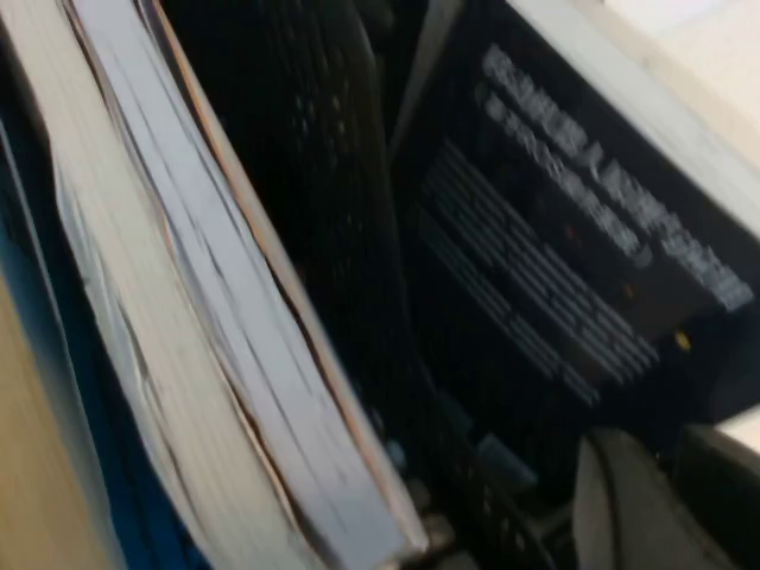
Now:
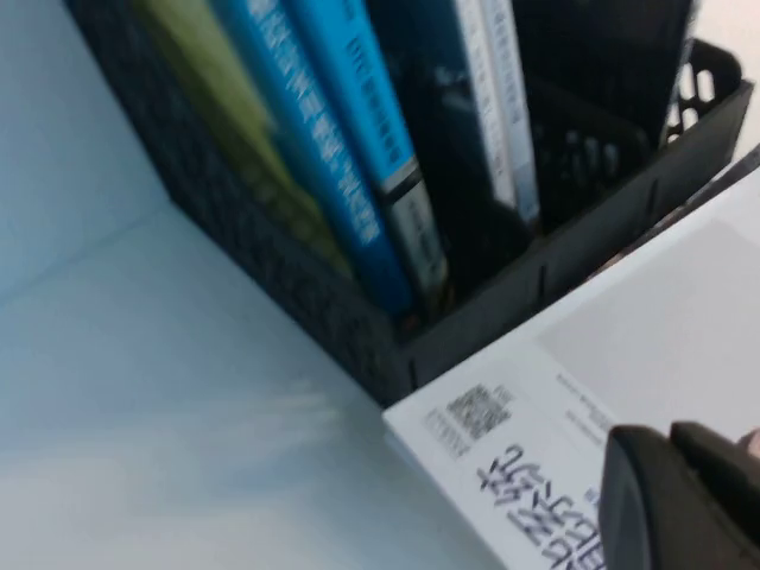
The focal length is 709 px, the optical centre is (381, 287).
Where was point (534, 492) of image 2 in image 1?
out of view
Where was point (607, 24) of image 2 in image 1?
[549, 391]
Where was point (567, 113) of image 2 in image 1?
[480, 469]
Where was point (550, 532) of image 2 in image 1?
out of view
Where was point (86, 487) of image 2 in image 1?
out of view
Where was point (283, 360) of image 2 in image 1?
out of view
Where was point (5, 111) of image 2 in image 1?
out of view
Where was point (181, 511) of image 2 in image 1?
out of view
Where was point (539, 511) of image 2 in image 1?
out of view
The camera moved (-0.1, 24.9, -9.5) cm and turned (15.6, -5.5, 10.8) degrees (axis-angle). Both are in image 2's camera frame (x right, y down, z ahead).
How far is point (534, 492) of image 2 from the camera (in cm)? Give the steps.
In image 1: out of view, so can't triangulate
Depth by eye ≈ 29.8 cm
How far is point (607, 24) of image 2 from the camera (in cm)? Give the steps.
In image 1: (549, 391)
Lens distortion: small
With the camera's turn undone = (549, 391) rotated by (-15.6, 5.5, -10.8) degrees = (677, 562)
Disparity in y = 562 − 24 = 538 px
Pixels from centre = 562 − 287 = 275 px
Depth = (focal length × move down − pixels from centre × move ahead) / disparity = (709 × 24.9 − 275 × (-9.5)) / 538 = (17654.1 − (-2612.5)) / 538 = 20266.6 / 538 = 37.7 cm
